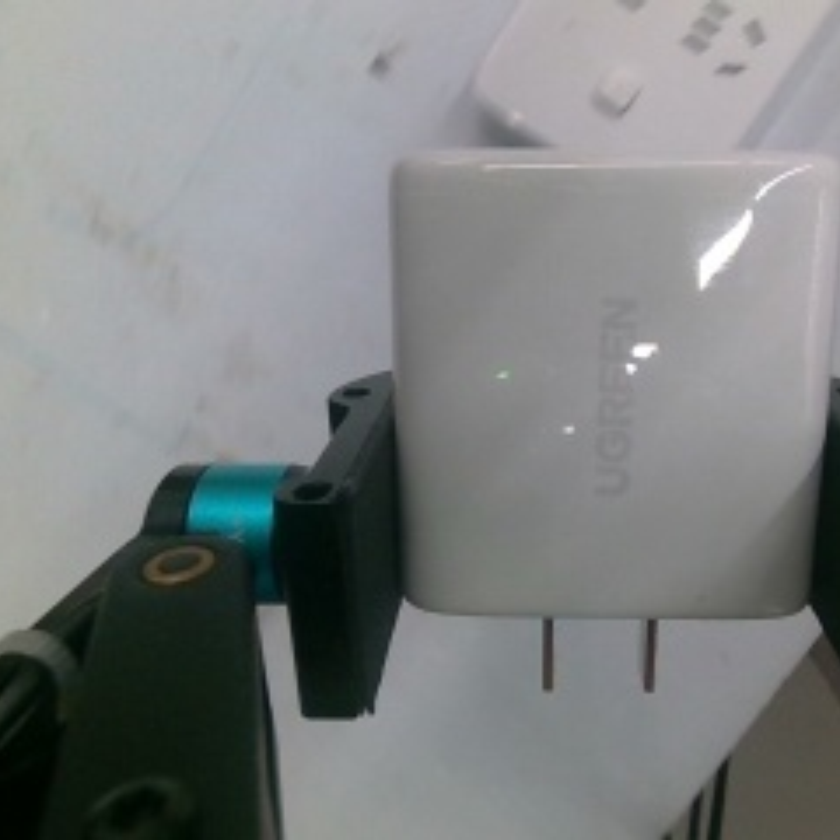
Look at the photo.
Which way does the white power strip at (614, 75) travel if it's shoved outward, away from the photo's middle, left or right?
Right

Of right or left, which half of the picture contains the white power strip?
Right

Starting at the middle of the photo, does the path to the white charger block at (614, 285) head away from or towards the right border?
Towards

